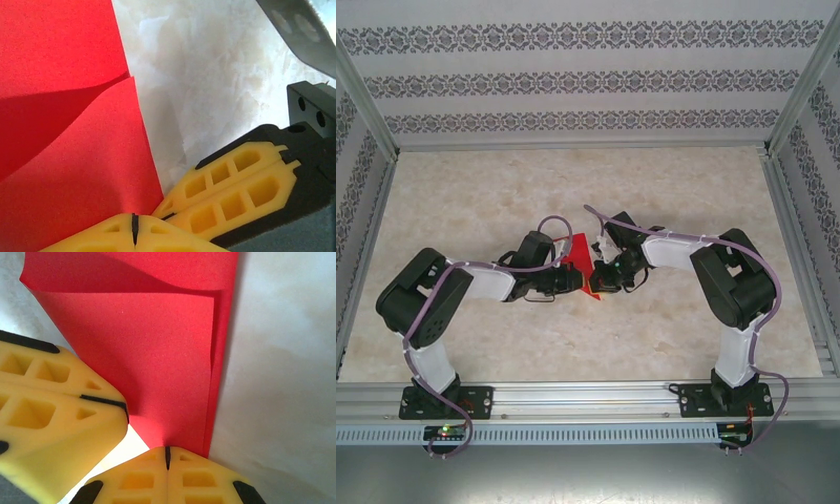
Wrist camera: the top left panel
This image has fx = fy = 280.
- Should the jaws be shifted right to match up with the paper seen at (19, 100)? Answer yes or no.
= No
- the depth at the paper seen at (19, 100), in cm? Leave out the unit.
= 7.8
